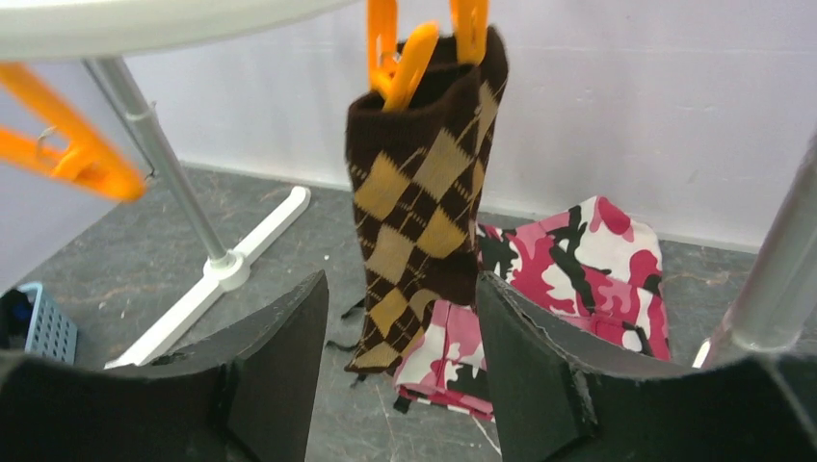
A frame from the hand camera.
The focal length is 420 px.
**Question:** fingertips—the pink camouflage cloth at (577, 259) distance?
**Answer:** Around 16.1 in to the pink camouflage cloth.

